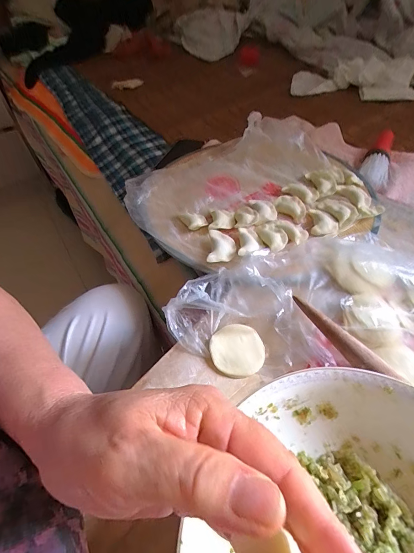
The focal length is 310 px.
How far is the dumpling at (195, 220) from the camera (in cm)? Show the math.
Edge pixels: (180, 221), (207, 221)
Actual size ≈ 3.9 cm
Size in pixels = 207 - 180 = 27 px
Distance from the camera = focal length * actual size / size in pixels = 310 * 3.9 / 27 = 44.8 cm
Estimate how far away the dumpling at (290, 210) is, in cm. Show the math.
Edge pixels: (275, 200), (305, 218)
Actual size ≈ 5.2 cm
Size in pixels = sqrt((305 - 275)^2 + (218 - 200)^2) = 35 px
Distance from the camera = focal length * actual size / size in pixels = 310 * 5.2 / 35 = 46.1 cm
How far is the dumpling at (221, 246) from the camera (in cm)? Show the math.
Edge pixels: (215, 229), (215, 263)
Actual size ≈ 4.4 cm
Size in pixels = 263 - 229 = 34 px
Distance from the camera = focal length * actual size / size in pixels = 310 * 4.4 / 34 = 40.1 cm
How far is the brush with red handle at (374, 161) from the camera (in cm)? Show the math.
Edge pixels: (386, 129), (378, 192)
Actual size ≈ 11.4 cm
Size in pixels = sqrt((386 - 378)^2 + (192 - 129)^2) = 64 px
Distance from the camera = focal length * actual size / size in pixels = 310 * 11.4 / 64 = 55.2 cm
